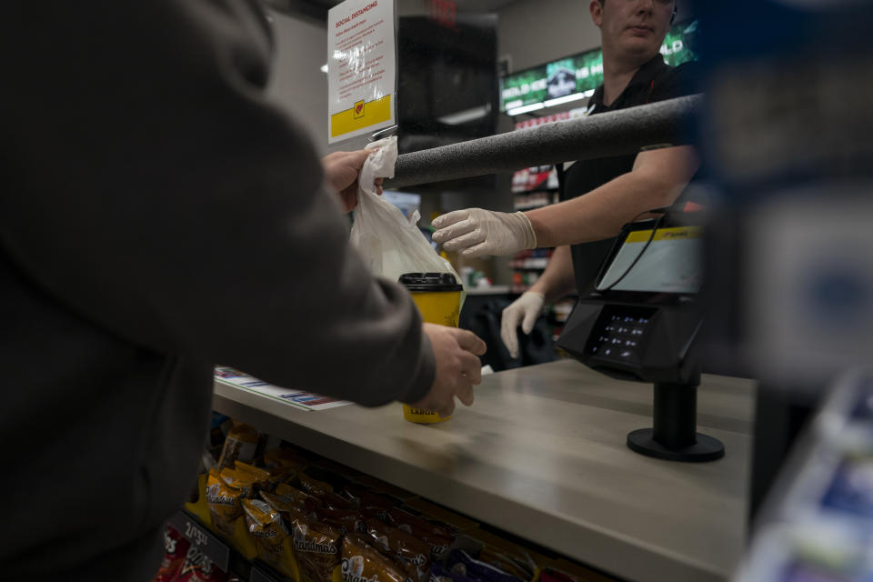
closer one (the white plastic bag at (389, 224), the terminal stand): terminal stand
farthest of the surface at (296, 273) and the payment terminal: payment terminal
sensor-to-yellow coffee cup distance (inches): 30.2
camera depth of the white latex glove at (484, 232) (inches): 36.1
the snack bag at (266, 532) z distance from camera (inches): 34.5
camera proximity the surface at (783, 207) vs the surface at (175, 324): surface at (783, 207)
the surface at (111, 24) camera range (inches): 15.7
